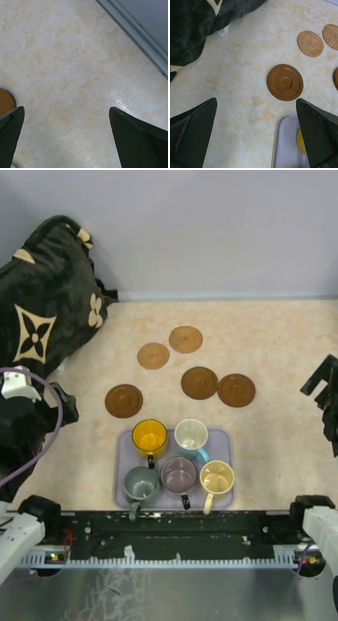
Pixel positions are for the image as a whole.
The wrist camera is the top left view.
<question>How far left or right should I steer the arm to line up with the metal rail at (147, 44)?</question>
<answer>Right 0.185 m.</answer>
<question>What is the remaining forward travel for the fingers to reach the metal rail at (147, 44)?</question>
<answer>About 0.213 m.</answer>
